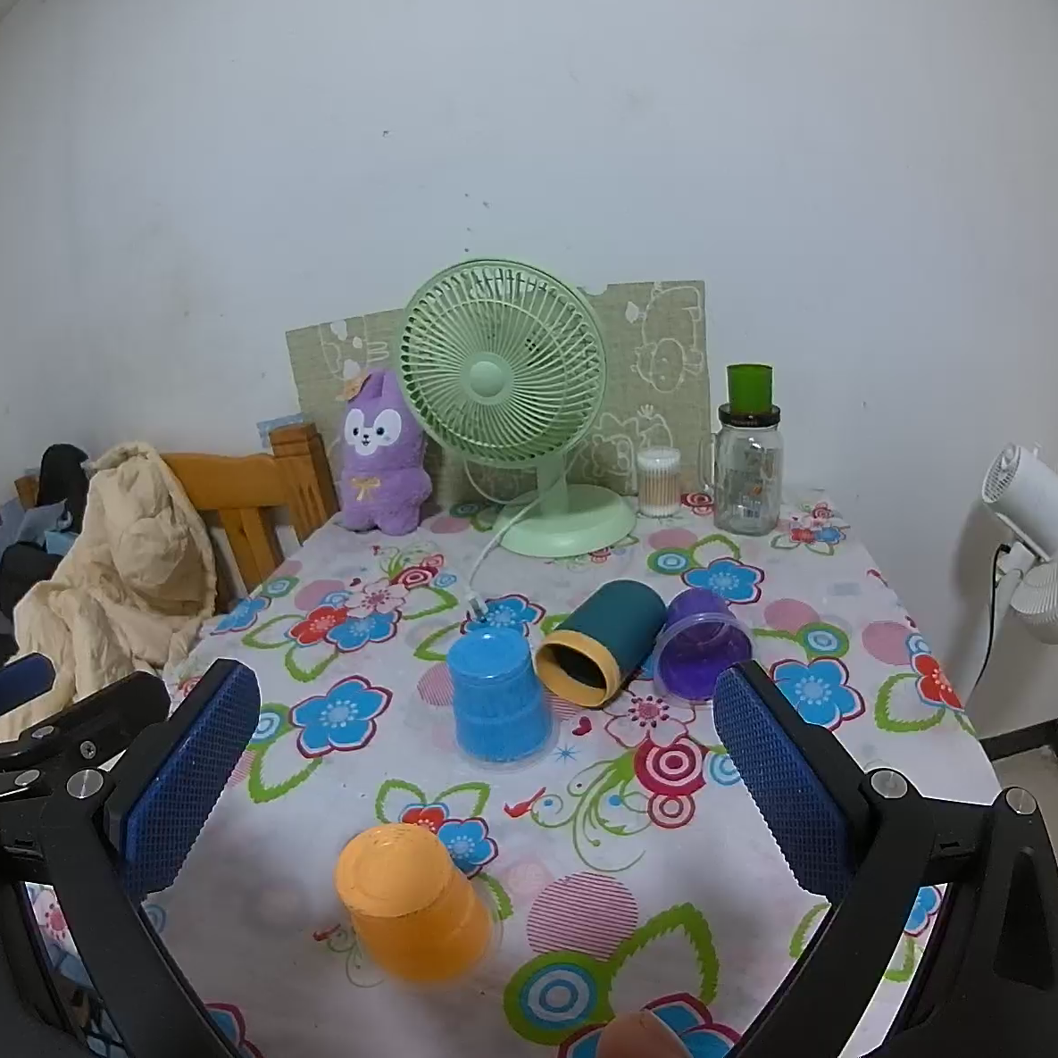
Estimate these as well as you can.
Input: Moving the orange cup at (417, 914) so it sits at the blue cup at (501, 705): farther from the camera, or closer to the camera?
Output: farther
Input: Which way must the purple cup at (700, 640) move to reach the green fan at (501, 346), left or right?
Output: left
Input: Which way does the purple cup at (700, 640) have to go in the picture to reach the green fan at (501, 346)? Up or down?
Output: up
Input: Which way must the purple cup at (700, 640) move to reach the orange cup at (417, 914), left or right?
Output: left
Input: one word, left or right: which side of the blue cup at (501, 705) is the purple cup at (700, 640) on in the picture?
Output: right
